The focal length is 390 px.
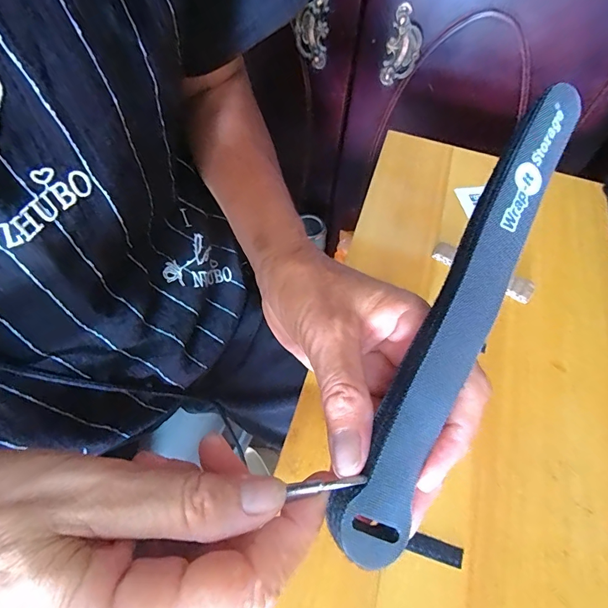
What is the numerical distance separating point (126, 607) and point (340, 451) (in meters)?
0.08

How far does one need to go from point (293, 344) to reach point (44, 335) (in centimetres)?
13.5

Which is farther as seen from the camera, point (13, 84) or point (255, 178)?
point (255, 178)

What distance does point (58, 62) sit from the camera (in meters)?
0.15

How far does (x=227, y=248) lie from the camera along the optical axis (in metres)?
0.35

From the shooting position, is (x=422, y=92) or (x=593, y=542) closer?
(x=593, y=542)

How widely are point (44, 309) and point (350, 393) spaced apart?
162mm

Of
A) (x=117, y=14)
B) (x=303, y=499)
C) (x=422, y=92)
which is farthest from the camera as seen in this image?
(x=422, y=92)

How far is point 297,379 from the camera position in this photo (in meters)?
0.38

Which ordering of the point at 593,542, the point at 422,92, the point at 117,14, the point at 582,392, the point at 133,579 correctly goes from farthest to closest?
the point at 422,92, the point at 582,392, the point at 593,542, the point at 117,14, the point at 133,579

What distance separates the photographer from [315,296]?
0.18m

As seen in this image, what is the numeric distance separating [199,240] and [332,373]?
198 mm

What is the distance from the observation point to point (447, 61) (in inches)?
19.42

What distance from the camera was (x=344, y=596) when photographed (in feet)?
0.70

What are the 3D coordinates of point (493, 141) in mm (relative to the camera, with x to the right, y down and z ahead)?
(249, -214, 517)

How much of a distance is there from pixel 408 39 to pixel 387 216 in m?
0.25

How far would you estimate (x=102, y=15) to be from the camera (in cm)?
15.5

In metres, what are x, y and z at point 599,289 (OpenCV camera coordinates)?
(0.262, -0.013, 0.347)

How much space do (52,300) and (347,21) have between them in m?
0.48

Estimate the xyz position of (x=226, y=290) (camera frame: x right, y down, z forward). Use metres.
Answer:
(-0.069, -0.012, 0.352)

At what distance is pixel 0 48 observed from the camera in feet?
0.44

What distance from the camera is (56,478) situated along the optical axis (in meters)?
0.12

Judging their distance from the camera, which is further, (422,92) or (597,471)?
(422,92)
